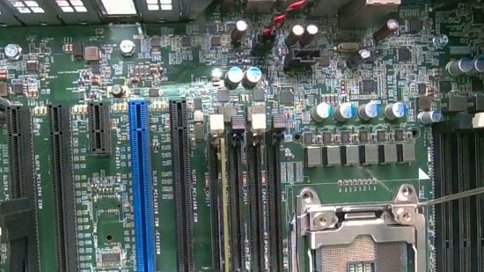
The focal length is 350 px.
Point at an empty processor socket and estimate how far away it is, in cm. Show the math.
Location: (359, 268)
Edge pixels: (309, 265), (425, 262)
Size in pixels = √((425 − 309)² + (265 − 262)²) = 116 px
Actual size ≈ 6.7 cm
Distance = focal length × actual size / size in pixels = 350 × 6.7 / 116 = 20.2 cm
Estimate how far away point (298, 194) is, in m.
0.188
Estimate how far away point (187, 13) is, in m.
0.176
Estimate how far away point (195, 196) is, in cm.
18.5
